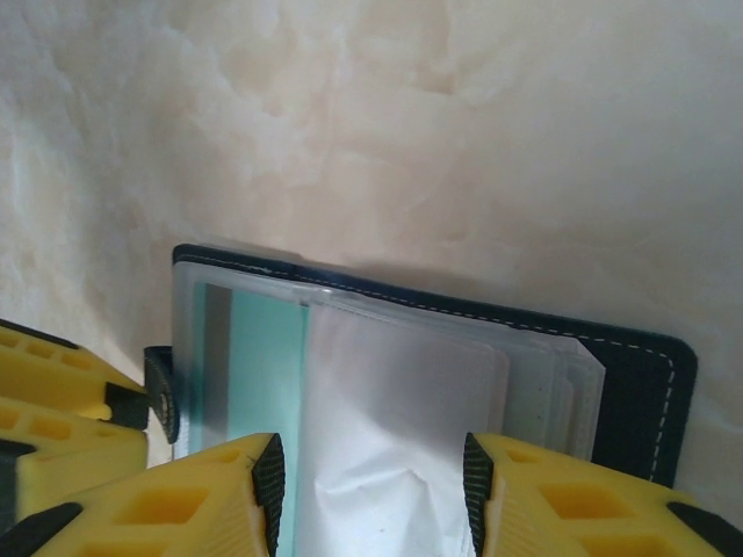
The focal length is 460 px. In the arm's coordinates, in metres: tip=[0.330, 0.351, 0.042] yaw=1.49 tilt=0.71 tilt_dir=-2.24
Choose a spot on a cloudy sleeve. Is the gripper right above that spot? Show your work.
Cloudy sleeve: pixel (395, 418)
Where the gripper would land: (411, 432)
Error right in the image: about -0.004 m
Error up in the image: about 0.003 m
Image right, in the arm's axes = (cos(yaw), sin(yaw)) = (cos(1.49), sin(1.49)) = (0.081, 0.997)
Image up, in the arm's axes = (-sin(yaw), cos(yaw)) = (-0.997, 0.081)
Move = error right * image right + error up * image up = -0.004 * (0.081, 0.997) + 0.003 * (-0.997, 0.081) = (-0.003, -0.004) m
Target = tip + move = (0.330, 0.351) + (-0.003, -0.004) = (0.327, 0.347) m
Length of the move = sqrt((-0.003)^2 + (-0.004)^2) = 0.005 m
Lined up (within 0.02 m)? 0.005 < 0.02, so yes
